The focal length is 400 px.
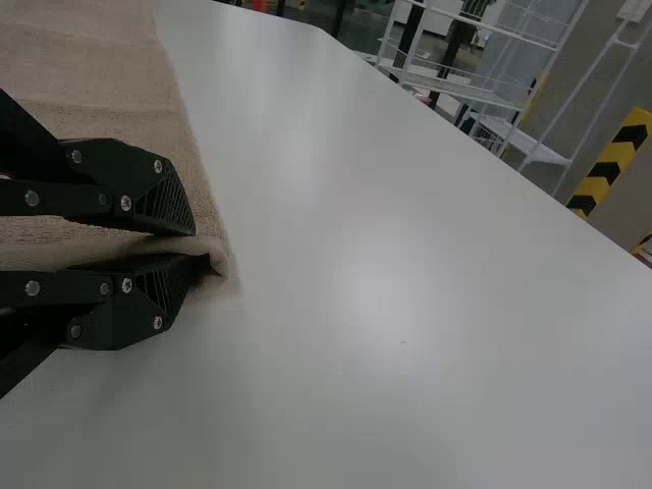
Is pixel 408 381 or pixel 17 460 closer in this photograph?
pixel 17 460

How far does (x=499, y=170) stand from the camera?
1.546 ft

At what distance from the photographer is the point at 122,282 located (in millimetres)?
121

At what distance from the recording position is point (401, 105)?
60.9 cm

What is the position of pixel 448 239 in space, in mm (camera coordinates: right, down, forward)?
(90, -2, 307)

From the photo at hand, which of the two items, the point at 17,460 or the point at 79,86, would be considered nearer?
the point at 17,460

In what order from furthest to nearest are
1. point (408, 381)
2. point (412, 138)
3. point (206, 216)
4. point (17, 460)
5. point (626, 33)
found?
1. point (626, 33)
2. point (412, 138)
3. point (206, 216)
4. point (408, 381)
5. point (17, 460)

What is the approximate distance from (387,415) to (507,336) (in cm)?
10.2

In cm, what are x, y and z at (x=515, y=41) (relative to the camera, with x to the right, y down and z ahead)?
(106.3, -115.5, 228.0)

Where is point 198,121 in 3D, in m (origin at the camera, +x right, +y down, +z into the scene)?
(-0.121, -0.110, 0.366)

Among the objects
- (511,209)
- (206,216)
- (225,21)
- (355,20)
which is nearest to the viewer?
(206,216)

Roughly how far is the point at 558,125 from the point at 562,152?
148 millimetres

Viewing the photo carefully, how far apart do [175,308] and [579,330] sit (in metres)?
0.243

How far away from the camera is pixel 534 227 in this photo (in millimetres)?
366

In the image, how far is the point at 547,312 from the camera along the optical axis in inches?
10.35

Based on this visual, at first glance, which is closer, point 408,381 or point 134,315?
point 134,315

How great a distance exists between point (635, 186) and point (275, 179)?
2404 mm

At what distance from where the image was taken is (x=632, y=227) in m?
2.319

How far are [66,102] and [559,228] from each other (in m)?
0.439

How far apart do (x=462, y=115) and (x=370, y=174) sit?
8.440ft

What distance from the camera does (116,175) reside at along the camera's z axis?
0.130m

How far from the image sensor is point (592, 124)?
1.912 meters

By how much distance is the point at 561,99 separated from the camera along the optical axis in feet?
6.991
